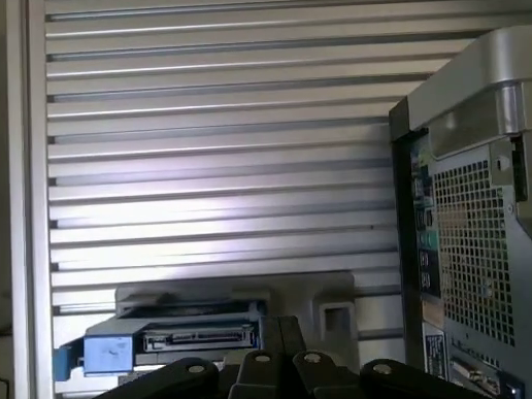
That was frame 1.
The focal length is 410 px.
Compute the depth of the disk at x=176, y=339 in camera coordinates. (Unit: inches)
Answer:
I'd estimate 8.5 inches.
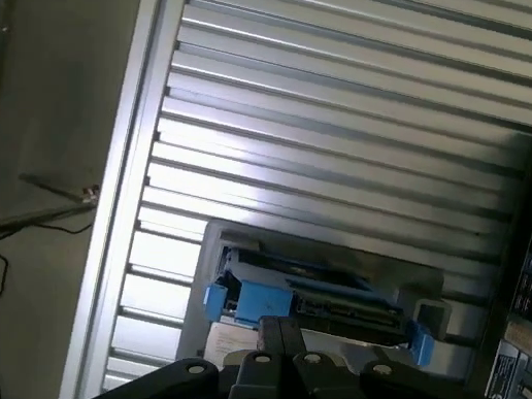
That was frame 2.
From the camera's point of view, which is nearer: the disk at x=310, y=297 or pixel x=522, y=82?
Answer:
The disk at x=310, y=297 is closest.
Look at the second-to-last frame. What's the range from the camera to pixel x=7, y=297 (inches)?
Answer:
Somewhere near 45.3 inches.
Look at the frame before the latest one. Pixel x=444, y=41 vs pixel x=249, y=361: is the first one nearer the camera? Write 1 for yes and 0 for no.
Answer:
0
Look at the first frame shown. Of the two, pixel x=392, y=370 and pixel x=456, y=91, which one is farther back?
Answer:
Pixel x=456, y=91 is the farther one.
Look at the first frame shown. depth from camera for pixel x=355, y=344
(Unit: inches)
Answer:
About 14.4 inches from the camera.
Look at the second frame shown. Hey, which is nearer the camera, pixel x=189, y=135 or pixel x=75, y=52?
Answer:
Pixel x=189, y=135.
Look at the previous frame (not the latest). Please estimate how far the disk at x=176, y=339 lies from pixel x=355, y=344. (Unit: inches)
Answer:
That's roughly 8.1 inches.
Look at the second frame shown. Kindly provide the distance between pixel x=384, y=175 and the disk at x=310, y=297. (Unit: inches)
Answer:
About 7.2 inches.
